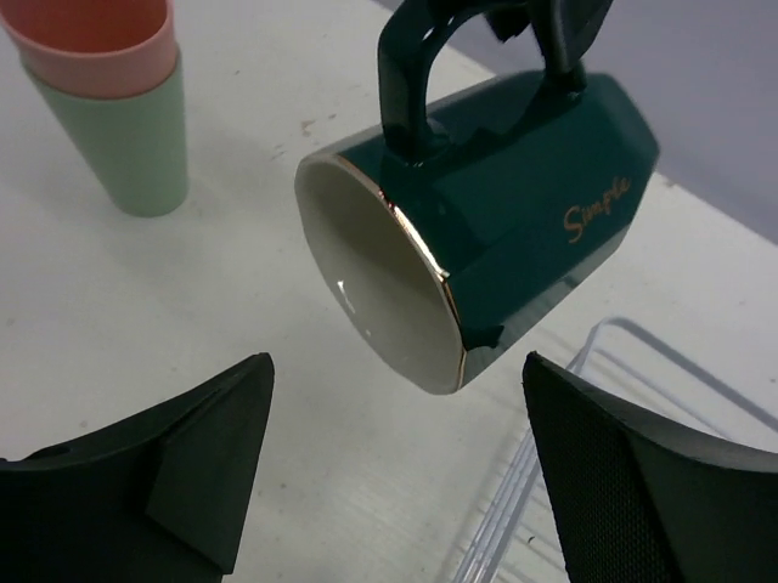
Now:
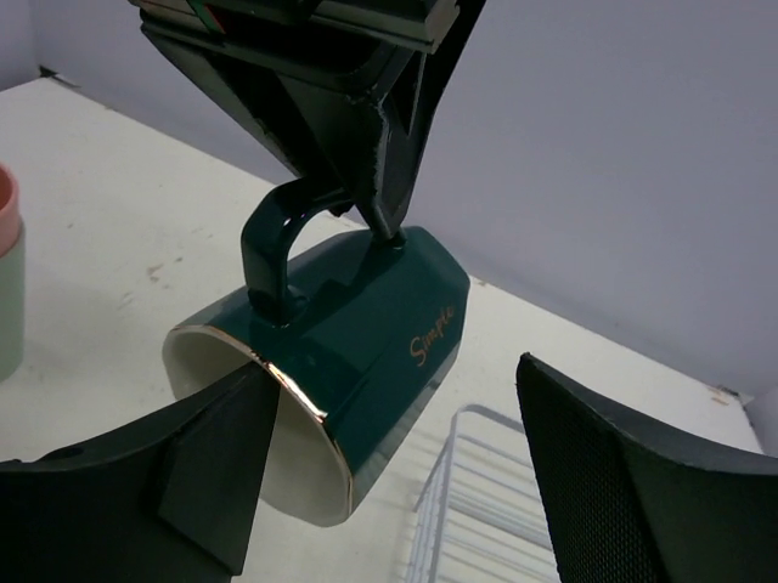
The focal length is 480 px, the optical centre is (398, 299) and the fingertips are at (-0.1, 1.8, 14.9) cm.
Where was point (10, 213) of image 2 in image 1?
[166, 36]
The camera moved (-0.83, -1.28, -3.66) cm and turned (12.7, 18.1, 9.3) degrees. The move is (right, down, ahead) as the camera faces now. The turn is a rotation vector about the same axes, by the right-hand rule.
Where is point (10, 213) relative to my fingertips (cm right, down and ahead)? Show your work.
Same point in image 1: (166, 36)
Lens distortion: small
Without the rotation = (166, 36) rotated by (-12.7, -18.1, -9.3) degrees = (-68, 174)
Disparity in x = -68 - 10 = -78 px
Pixels from centre = -68 - 398 = -466 px
Depth = (focal length * move right - pixels from centre * move ahead) / disparity = (480 * (-0.83) - (-466) * (-3.66)) / (-78) = (-398.4 - 1705.56) / (-78) = -2103.96 / (-78) = 27.0 cm
Right of the camera ≈ -22.2 cm
Down from the camera ≈ -4.9 cm
Offset = (right, down, depth) - fingertips = (-22.2, -4.9, 27.0) - (-0.1, 1.8, 14.9) = (-22.1, -6.7, 12.1) cm
Between the fingers? no
